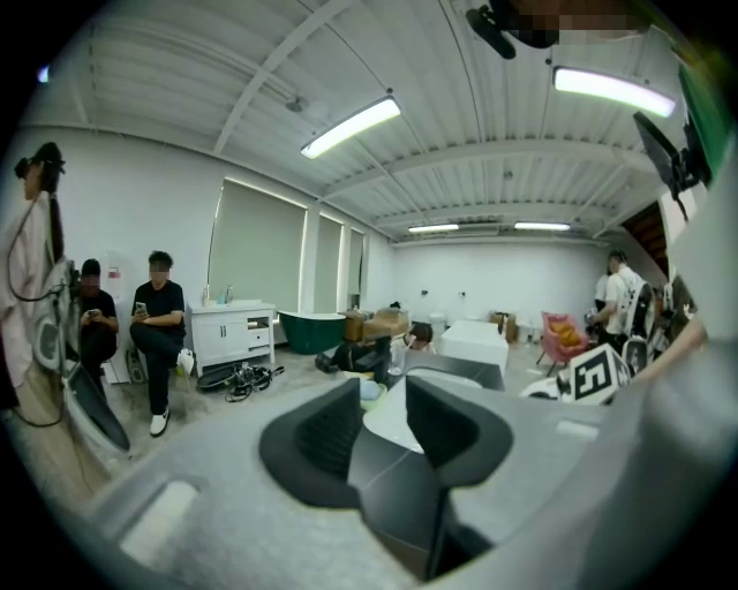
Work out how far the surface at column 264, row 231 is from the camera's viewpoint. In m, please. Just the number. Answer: 2.318
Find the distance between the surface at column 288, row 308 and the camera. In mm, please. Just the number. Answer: 2768
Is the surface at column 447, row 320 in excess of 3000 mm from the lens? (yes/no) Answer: yes
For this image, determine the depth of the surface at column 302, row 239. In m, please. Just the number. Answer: 2.901
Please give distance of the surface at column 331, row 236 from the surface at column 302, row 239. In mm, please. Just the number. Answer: 700
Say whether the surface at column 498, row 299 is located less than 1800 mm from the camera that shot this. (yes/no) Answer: no
